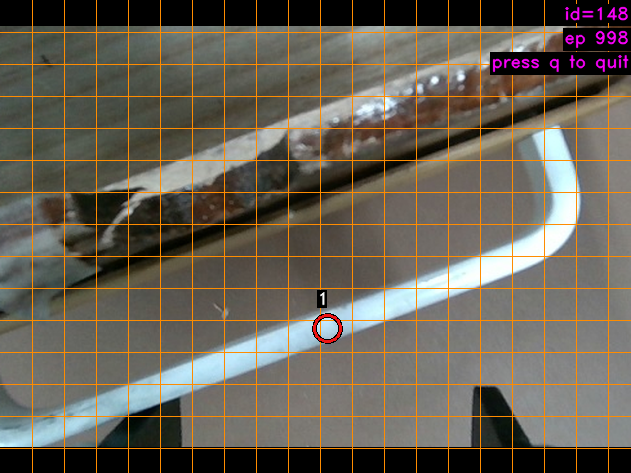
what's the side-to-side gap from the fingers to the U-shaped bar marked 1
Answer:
0.003 m right
